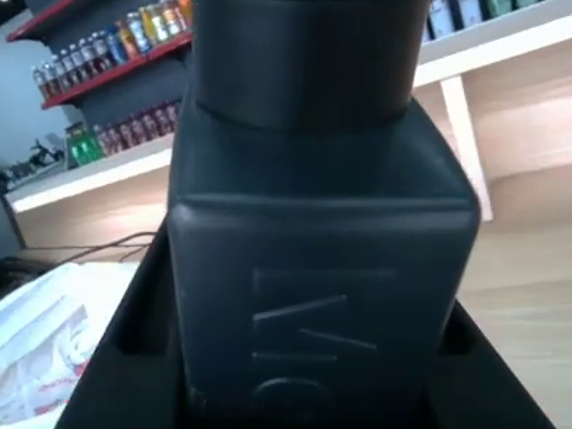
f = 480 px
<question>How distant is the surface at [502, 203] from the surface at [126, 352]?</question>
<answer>532 mm</answer>
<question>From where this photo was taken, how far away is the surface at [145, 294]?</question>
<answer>88 mm</answer>
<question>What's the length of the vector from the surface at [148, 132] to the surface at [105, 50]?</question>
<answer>428 mm</answer>
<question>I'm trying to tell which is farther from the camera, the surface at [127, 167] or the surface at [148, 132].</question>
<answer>the surface at [148, 132]</answer>
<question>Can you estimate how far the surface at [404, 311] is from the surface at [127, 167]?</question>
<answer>648 mm</answer>
